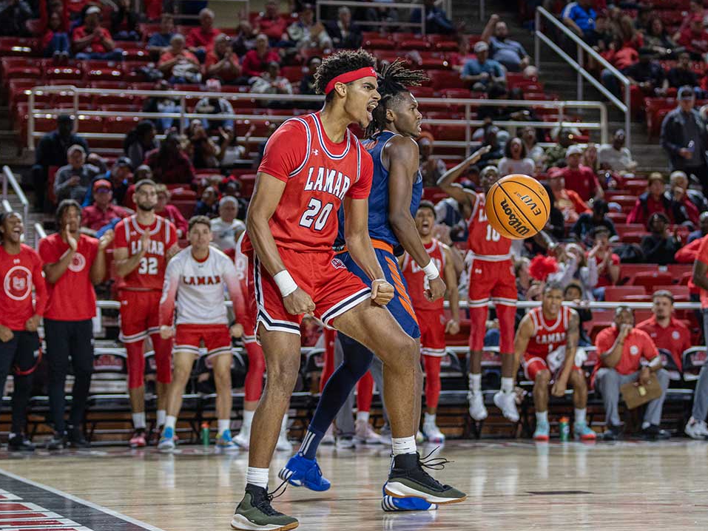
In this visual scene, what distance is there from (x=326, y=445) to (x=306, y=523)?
17.2ft

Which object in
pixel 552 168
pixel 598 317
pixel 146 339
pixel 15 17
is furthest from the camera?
pixel 15 17

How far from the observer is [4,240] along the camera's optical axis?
35.1ft

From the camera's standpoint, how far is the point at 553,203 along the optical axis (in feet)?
48.4

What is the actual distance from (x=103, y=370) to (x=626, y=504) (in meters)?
6.80

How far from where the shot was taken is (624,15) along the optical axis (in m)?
21.2

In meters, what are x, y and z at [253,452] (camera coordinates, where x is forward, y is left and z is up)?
(5.29, 0.42, -0.77)

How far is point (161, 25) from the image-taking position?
754 inches

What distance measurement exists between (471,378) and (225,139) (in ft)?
18.3

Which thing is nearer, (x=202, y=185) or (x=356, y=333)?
(x=356, y=333)

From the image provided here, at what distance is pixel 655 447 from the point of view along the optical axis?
1063 centimetres

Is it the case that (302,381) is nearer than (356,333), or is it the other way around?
(356,333)

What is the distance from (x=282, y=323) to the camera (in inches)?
213

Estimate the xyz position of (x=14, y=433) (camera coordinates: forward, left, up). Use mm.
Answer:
(10485, 2778, -1377)

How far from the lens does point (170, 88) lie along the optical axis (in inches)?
668

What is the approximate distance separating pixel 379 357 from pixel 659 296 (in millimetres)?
7228

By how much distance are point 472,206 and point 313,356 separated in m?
2.44

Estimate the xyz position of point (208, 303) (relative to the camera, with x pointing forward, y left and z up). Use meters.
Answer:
(10.64, 1.21, -0.32)

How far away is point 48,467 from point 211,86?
954 centimetres

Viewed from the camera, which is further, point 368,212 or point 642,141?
point 642,141

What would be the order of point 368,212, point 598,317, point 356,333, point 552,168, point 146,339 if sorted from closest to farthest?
point 356,333 < point 368,212 < point 146,339 < point 598,317 < point 552,168

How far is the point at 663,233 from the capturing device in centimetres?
1462

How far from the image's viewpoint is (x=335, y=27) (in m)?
20.1
